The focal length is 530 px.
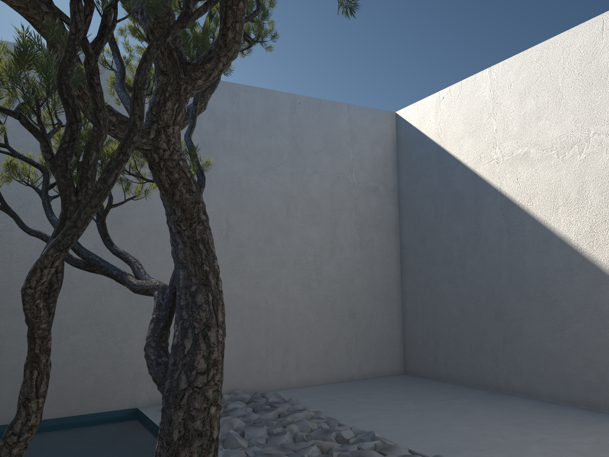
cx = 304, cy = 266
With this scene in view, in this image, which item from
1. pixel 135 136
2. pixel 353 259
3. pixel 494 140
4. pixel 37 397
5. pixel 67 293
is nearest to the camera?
pixel 135 136

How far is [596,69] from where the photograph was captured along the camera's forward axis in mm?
3680

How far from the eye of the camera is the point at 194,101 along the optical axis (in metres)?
1.76

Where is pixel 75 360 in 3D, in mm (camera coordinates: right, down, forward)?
(-1715, 702, 3945)

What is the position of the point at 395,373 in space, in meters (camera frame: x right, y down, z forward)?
(0.93, 1.10, 5.41)

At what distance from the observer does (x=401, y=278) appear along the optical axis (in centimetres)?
550

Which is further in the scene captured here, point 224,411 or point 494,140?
point 494,140

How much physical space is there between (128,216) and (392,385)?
274cm

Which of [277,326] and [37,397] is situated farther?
[277,326]

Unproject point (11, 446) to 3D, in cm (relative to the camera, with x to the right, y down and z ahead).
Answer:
(-63, 39, 113)

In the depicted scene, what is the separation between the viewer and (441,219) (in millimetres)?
4994

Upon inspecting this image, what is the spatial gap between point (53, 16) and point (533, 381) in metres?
4.05

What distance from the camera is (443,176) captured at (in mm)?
4969

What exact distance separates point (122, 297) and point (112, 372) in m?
0.59

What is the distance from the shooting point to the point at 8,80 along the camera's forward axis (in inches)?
34.4

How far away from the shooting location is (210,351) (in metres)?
1.37

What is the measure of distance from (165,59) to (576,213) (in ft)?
11.2

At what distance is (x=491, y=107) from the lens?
4.48 metres

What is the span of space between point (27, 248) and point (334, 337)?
274cm

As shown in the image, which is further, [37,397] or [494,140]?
[494,140]

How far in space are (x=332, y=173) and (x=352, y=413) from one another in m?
2.40

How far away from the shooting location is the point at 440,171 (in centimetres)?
500

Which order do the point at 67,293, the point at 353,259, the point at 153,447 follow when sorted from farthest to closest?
1. the point at 353,259
2. the point at 67,293
3. the point at 153,447
